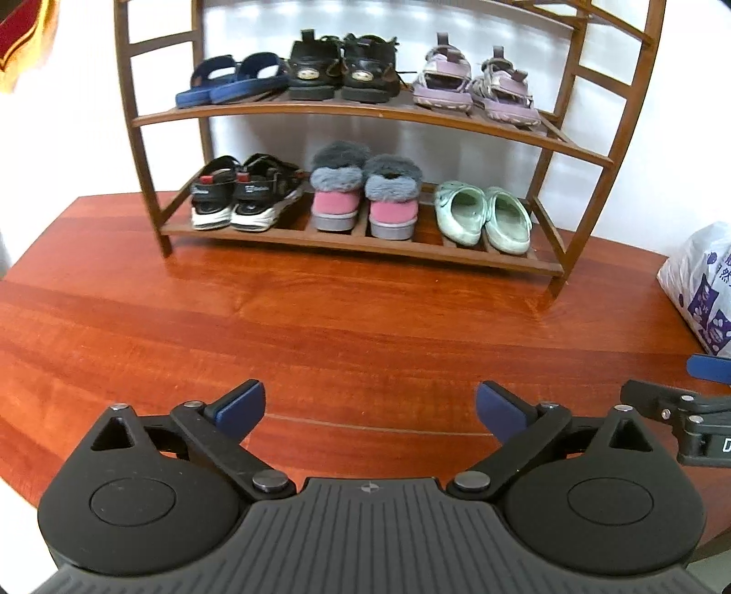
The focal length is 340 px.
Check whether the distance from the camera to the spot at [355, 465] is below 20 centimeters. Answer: No
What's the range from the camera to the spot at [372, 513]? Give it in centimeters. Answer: 5.2 centimeters
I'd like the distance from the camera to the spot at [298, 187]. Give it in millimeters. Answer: 553 millimeters
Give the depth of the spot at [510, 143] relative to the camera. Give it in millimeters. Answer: 560 millimeters
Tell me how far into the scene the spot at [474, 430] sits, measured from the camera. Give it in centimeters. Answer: 34.0 centimeters
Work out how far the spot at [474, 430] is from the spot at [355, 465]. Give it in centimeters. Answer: 13.4 centimeters
